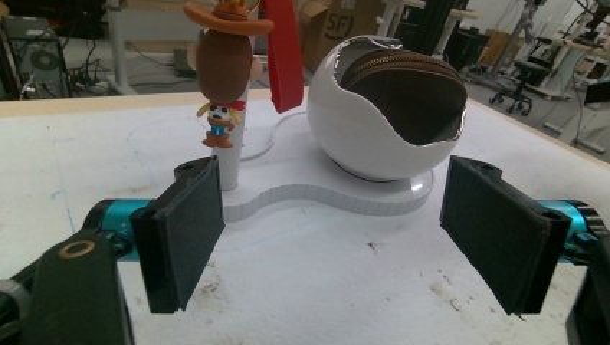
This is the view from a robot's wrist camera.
Query: The red strap near (282, 55) is how far from the camera? A rough figure will do. Say it as you would aloud.
Result: eighteen centimetres
Query: Depth comparison between the brown zippered leather pouch near (403, 89) and the small cowboy figurine near (222, 68): which is farther?
Result: the brown zippered leather pouch
Query: For this image, is the camera closer to the flat white base plate near (338, 200) or not, when compared with the surface at (123, 62)?
Result: yes
